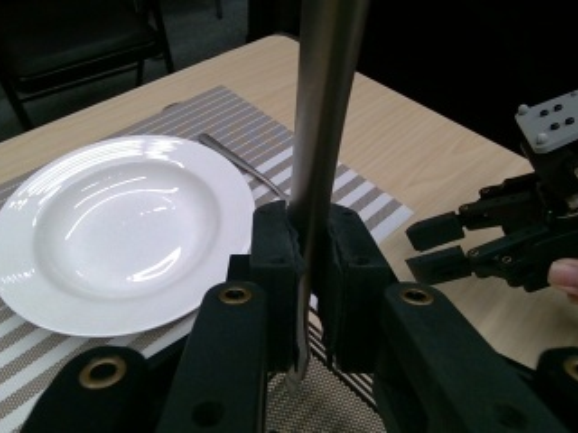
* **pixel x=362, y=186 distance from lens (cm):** 41.2
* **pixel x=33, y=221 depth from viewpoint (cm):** 31.4
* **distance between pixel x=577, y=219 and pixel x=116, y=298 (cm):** 31.1
